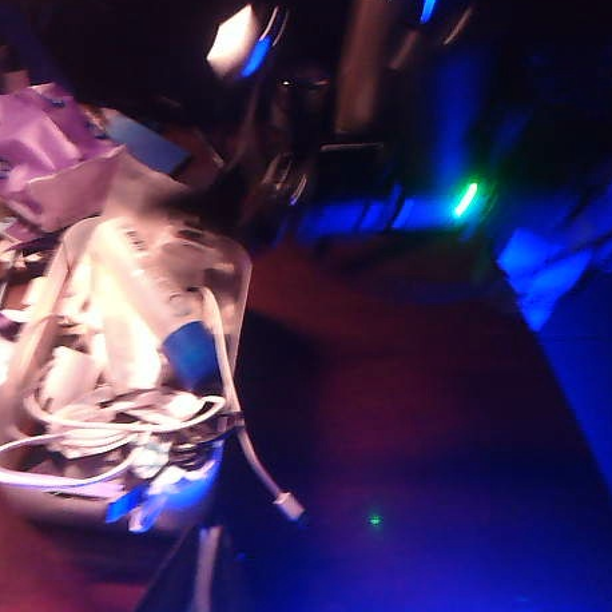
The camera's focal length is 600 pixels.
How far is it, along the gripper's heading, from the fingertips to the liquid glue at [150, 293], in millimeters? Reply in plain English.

The along-axis distance from the fingertips to the liquid glue at [150, 293] works out to 332 mm.

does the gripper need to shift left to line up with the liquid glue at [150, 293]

Yep

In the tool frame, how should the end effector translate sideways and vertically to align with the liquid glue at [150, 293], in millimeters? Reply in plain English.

To line the gripper up with the liquid glue at [150, 293] in its own frame, it should move 81 mm to the left and 141 mm down.

